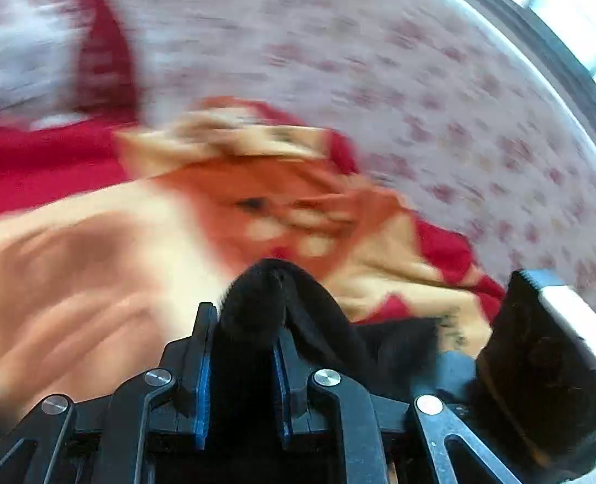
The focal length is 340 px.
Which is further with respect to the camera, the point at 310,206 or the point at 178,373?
the point at 310,206

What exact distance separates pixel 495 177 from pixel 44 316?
56.1cm

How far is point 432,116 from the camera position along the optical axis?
0.454 meters

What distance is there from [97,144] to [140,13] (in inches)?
13.09

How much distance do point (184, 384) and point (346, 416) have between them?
1.57 inches

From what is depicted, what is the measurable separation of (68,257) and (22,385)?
96 mm

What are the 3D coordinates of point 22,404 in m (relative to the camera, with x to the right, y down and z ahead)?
(-0.145, 0.092, 0.122)

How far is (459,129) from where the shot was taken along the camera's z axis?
0.449 metres

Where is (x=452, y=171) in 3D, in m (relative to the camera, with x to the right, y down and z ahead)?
(0.231, -0.100, 0.453)

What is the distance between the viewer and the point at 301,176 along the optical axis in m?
0.391

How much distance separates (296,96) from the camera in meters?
0.473

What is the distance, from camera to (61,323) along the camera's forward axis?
16.7 cm

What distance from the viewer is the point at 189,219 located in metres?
0.318

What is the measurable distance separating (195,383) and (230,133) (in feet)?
1.116

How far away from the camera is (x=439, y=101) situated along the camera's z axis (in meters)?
0.452

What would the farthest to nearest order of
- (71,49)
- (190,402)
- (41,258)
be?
(71,49) → (41,258) → (190,402)

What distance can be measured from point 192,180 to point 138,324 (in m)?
0.212

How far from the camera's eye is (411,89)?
457mm

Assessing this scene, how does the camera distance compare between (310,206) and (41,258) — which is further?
(310,206)

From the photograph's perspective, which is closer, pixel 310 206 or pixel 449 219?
pixel 310 206

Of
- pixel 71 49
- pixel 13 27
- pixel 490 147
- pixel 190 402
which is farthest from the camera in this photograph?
pixel 490 147

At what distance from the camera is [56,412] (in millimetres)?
55

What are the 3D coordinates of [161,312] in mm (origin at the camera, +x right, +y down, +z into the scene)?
(-99, 53, 231)
